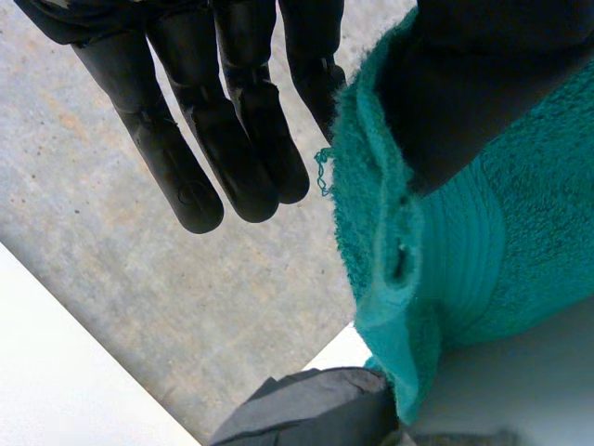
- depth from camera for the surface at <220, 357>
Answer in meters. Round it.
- 0.64 m.
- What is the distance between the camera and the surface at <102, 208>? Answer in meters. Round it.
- 0.62 m.
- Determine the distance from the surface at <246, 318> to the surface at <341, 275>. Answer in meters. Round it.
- 0.18 m.
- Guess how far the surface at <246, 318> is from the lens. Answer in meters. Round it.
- 0.64 m.
